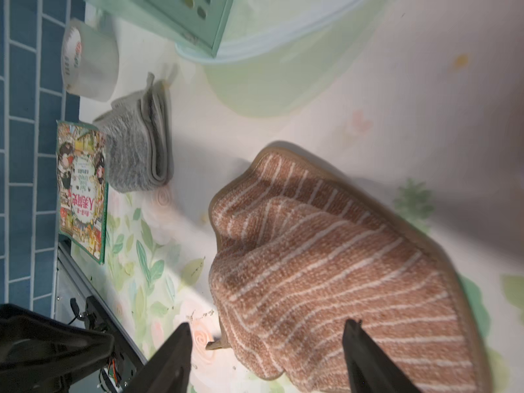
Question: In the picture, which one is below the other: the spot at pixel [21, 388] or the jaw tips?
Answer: In the picture, the spot at pixel [21, 388] is below the jaw tips.

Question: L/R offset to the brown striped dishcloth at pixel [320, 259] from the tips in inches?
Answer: Probably 1.4in right.

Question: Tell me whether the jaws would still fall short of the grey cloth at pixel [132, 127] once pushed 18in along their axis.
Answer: No

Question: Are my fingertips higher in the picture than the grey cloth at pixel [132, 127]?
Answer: No.

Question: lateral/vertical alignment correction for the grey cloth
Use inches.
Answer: Shift 6.8in left and 1.6in up.

